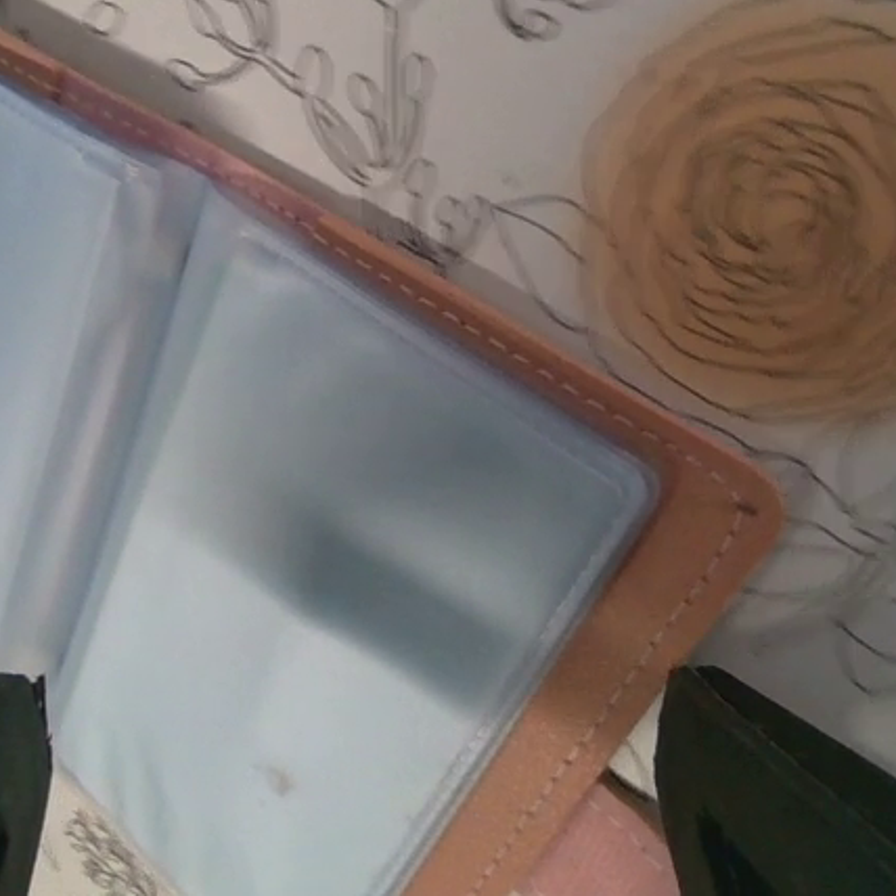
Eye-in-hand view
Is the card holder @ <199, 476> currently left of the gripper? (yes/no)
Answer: Yes
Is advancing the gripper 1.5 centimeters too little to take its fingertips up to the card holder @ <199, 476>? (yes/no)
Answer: Yes
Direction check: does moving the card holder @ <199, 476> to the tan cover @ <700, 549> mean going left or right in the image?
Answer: right
